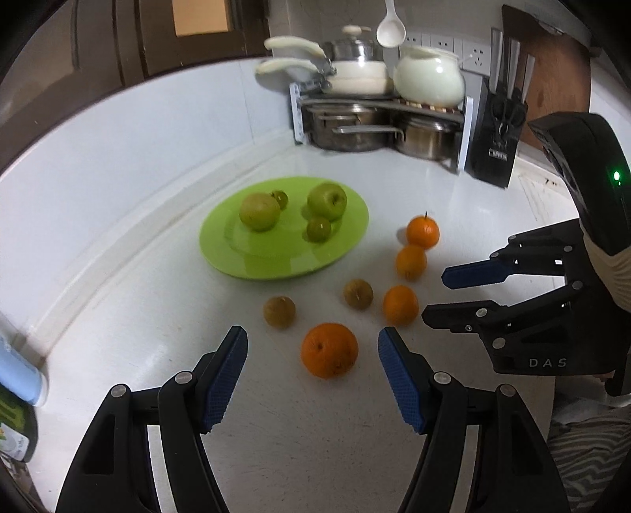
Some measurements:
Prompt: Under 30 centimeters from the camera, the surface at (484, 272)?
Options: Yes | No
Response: Yes

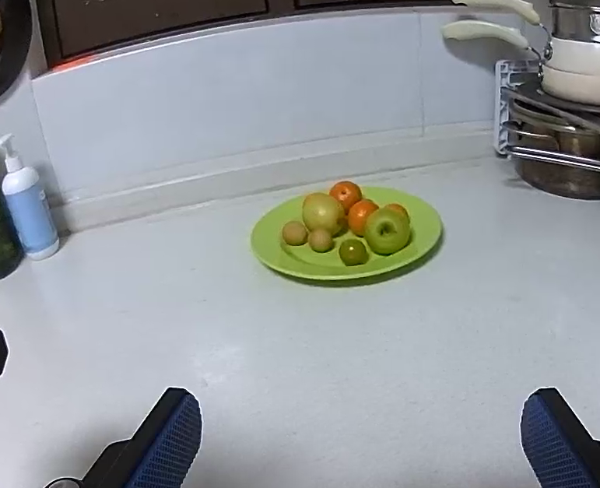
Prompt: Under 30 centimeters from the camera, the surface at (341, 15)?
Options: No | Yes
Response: No

